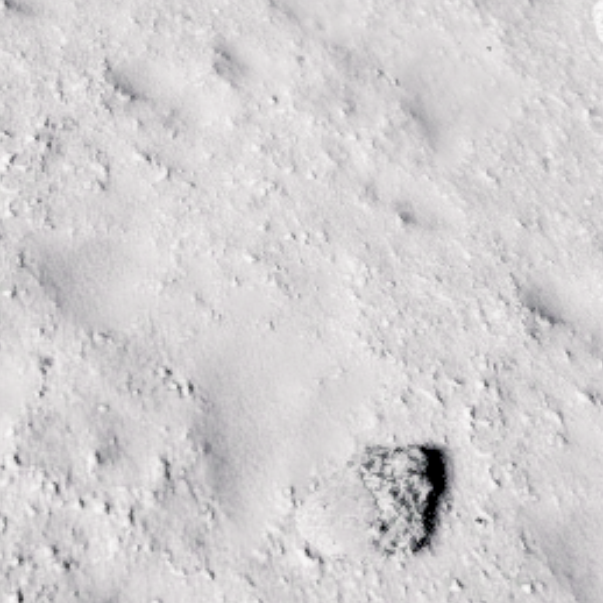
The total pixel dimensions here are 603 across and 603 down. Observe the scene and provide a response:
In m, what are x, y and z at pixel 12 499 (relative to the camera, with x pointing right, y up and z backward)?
(-1.82, -1.24, -4.60)

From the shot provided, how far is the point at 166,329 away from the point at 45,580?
1.92m

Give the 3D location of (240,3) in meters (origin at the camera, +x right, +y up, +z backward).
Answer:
(-0.66, 3.14, -7.76)

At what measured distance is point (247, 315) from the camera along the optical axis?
5.79 m

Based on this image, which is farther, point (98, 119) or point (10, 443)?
point (98, 119)

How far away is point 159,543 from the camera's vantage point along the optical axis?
472 cm

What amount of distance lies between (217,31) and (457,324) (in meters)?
3.79

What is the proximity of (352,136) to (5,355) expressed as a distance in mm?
3824

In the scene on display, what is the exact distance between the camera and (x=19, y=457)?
4.74m

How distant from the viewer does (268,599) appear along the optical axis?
4.74 metres

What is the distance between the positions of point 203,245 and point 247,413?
1.48 m

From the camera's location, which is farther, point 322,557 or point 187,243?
point 187,243

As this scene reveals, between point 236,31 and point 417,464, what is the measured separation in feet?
15.4

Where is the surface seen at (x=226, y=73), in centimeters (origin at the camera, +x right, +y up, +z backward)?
(-74, 222, -715)

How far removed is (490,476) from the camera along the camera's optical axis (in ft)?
18.5

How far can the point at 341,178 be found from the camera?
683 cm

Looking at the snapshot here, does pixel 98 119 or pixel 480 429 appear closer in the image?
pixel 480 429

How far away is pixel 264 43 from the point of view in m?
7.53

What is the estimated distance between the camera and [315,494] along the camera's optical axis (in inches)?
202

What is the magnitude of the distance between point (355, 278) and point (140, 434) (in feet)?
7.38

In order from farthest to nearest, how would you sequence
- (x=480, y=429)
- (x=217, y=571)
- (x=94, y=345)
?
(x=480, y=429), (x=94, y=345), (x=217, y=571)

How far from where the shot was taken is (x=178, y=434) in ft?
16.8

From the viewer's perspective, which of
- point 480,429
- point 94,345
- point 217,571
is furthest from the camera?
point 480,429
